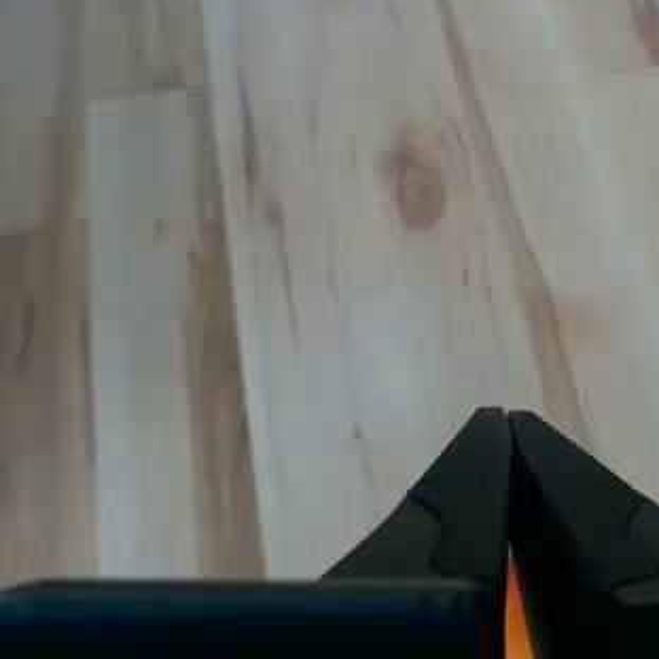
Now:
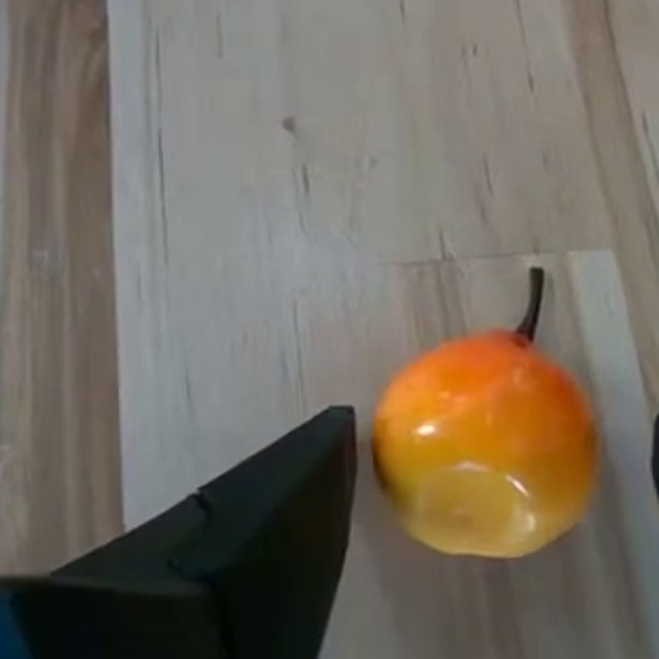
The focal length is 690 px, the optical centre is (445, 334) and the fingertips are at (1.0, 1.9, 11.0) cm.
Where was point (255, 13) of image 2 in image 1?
[330, 365]
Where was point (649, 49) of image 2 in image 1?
[587, 346]
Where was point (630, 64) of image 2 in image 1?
[574, 358]
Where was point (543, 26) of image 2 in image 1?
[513, 340]
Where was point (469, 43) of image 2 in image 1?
[465, 366]
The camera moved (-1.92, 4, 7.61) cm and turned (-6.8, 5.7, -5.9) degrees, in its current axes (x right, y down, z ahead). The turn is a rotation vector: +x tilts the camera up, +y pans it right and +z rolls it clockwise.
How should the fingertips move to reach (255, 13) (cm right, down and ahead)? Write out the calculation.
Same point in image 1: (330, 365)
Lens distortion: small
Without the rotation = (330, 365) rotated by (6.8, -5.7, 5.9) degrees = (259, 267)
Parallax in y = 267 - 13 = 254 px
Pixels from centre = 267 - 334 = -67 px
Depth = (focal length × move down - pixels from centre × move ahead) / parallax = (690 × 4 - (-67) × 7.61) / 254 = (2760 - (-509.87)) / 254 = 3269.87 / 254 = 12.9 cm
Right of the camera = (x - centre x) × depth / focal length = (255 - 445) × 12.9 / 690 = -3.6 cm
Down from the camera = (y - centre y) × depth / focal length = (13 - 334) × 12.9 / 690 = -6.0 cm
Offset = (right, down, depth) - fingertips = (-3.6, -6.0, 12.9) - (1.0, 1.9, 11.0) = (-4.6, -7.9, 1.9) cm
Between the fingers? no
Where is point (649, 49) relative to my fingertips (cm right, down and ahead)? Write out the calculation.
Same point in image 1: (587, 346)
Lens distortion: small
Without the rotation = (587, 346) rotated by (6.8, -5.7, 5.9) degrees = (519, 275)
Parallax in y = 275 - 49 = 226 px
Pixels from centre = 275 - 334 = -59 px
Depth = (focal length × move down - pixels from centre × move ahead) / parallax = (690 × 4 - (-59) × 7.61) / 226 = (2760 - (-448.99)) / 226 = 3208.99 / 226 = 14.2 cm
Right of the camera = (x - centre x) × depth / focal length = (649 - 445) × 14.2 / 690 = 4.2 cm
Down from the camera = (y - centre y) × depth / focal length = (49 - 334) × 14.2 / 690 = -5.9 cm
Offset = (right, down, depth) - fingertips = (4.2, -5.9, 14.2) - (1.0, 1.9, 11.0) = (3.2, -7.8, 3.2) cm
Between the fingers? no
